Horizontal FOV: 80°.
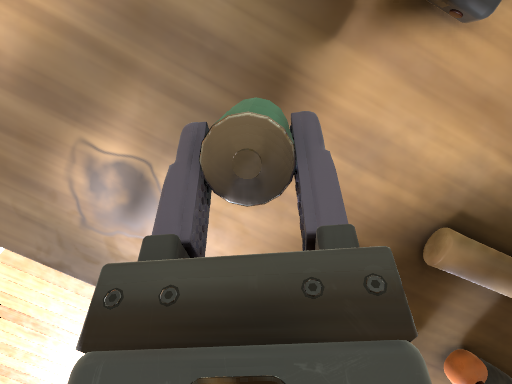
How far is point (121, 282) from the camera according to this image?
0.07 meters

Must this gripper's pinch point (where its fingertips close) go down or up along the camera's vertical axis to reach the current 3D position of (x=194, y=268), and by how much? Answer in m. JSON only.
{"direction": "down", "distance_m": 0.043}

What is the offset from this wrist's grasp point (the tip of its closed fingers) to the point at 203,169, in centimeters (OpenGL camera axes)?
(-1.6, -1.7, 2.2)

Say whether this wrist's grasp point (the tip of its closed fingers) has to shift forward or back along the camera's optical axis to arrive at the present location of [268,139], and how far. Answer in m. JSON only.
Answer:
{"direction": "back", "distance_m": 0.027}

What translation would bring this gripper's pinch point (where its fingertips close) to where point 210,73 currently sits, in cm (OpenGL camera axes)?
(-2.9, 5.7, -8.4)

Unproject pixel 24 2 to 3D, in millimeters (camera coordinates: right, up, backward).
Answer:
(-152, 124, -202)

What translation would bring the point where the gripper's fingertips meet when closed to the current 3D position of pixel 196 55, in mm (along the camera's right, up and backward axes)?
(-38, 68, -80)

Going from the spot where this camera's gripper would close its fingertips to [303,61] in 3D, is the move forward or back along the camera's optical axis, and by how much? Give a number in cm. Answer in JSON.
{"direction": "forward", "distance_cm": 7.8}

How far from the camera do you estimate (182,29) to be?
20.3 centimetres

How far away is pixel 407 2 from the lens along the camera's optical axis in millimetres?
191

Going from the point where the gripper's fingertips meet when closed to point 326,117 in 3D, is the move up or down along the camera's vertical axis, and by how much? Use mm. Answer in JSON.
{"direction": "up", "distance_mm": 28}

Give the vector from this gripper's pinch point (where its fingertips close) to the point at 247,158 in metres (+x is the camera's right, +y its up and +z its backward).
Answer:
(-0.001, -0.014, 0.027)

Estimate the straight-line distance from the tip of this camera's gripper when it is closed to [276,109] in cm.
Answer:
1.7

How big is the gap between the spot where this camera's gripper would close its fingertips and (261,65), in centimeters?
10.1

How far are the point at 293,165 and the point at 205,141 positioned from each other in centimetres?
3.0

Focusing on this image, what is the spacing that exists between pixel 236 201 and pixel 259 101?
5.1 centimetres

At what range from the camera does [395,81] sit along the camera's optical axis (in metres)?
0.21

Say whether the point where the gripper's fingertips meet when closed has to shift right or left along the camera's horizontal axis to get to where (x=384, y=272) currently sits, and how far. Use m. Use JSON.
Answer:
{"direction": "right", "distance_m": 0.030}

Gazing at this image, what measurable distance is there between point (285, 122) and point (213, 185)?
0.04 meters

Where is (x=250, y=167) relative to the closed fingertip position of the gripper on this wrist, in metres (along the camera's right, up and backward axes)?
(0.000, -0.017, 0.026)
